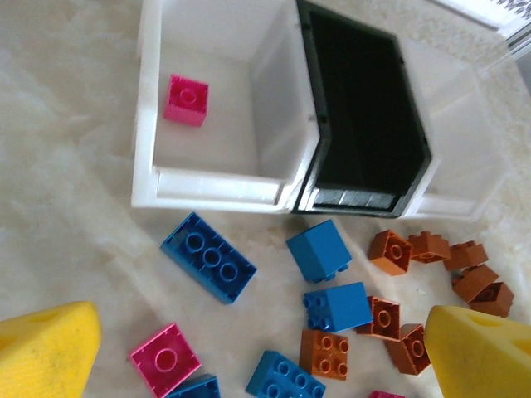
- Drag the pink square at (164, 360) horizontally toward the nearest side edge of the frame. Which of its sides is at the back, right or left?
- Right.
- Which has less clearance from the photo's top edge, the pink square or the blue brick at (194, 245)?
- The blue brick.
